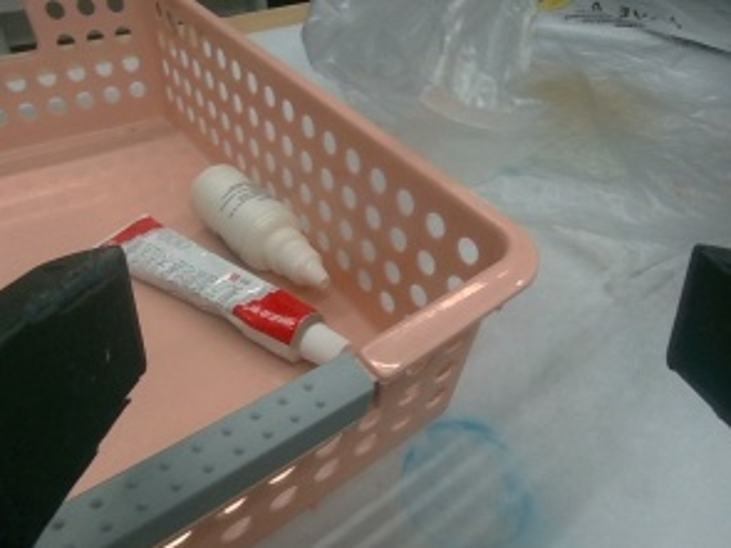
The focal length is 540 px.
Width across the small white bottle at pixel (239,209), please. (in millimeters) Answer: 29
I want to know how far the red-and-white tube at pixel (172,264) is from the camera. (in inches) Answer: 9.1
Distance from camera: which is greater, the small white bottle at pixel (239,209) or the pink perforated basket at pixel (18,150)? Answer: pink perforated basket
